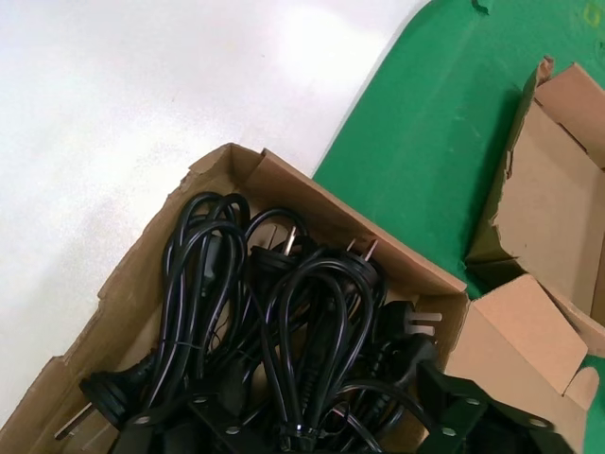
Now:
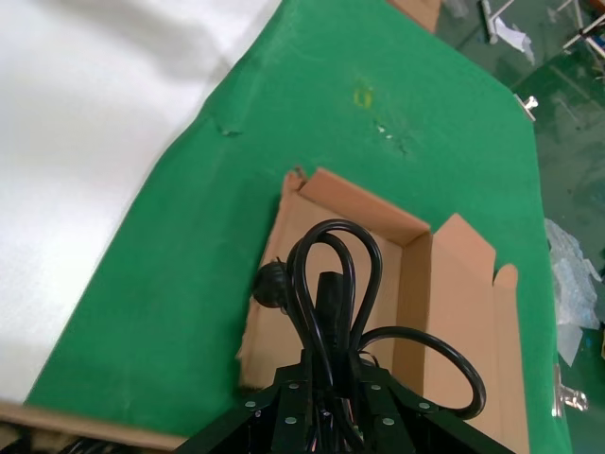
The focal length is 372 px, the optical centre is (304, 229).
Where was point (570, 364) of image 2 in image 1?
out of view
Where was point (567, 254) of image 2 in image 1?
out of view
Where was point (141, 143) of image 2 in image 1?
out of view
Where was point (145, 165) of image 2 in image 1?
[396, 22]
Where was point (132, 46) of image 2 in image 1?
out of view
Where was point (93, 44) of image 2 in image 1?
out of view
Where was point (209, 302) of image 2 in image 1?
[446, 172]
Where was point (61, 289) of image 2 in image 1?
[325, 117]
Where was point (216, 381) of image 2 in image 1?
[447, 249]
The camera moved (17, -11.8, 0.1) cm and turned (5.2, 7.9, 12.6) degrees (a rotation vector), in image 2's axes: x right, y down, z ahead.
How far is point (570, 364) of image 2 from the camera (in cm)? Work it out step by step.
Match in image 1: out of view, so can't triangulate
Depth ≈ 172.3 cm
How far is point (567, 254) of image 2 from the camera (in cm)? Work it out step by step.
Match in image 1: out of view, so can't triangulate
Depth ≈ 207.6 cm
